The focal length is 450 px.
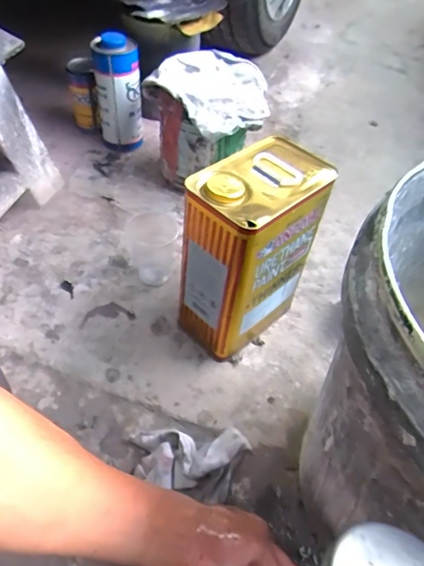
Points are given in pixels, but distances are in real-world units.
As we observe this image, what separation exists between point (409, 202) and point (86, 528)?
0.337 meters

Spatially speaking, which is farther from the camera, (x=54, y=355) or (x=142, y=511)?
(x=54, y=355)

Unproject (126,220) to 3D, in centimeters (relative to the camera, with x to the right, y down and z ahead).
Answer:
(-15.4, -11.2, 80.2)

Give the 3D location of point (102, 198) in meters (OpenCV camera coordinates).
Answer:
(-0.205, -0.159, 0.842)

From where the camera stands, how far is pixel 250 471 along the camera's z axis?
20.97 inches

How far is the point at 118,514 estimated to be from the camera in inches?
13.28

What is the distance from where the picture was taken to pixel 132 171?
90.7 centimetres

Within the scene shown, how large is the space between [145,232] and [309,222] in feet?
1.113

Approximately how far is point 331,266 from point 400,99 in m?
0.665

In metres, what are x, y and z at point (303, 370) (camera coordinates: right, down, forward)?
(0.129, 0.122, 0.629)

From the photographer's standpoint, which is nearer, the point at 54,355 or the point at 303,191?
the point at 303,191

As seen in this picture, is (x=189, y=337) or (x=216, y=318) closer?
(x=216, y=318)

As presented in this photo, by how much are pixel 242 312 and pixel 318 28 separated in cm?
131.2

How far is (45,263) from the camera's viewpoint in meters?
0.727

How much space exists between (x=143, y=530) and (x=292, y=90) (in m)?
1.107

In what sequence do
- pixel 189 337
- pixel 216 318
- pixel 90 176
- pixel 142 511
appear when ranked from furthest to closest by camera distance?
pixel 90 176
pixel 189 337
pixel 216 318
pixel 142 511

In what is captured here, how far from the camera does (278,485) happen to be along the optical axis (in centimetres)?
52.7

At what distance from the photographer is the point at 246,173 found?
0.513 m

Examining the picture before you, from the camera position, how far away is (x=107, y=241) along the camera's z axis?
0.768 metres

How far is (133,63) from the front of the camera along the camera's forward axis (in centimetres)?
81.4

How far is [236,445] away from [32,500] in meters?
0.258

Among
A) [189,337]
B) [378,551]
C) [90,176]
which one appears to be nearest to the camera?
[378,551]

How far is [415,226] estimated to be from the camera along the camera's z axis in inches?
15.02
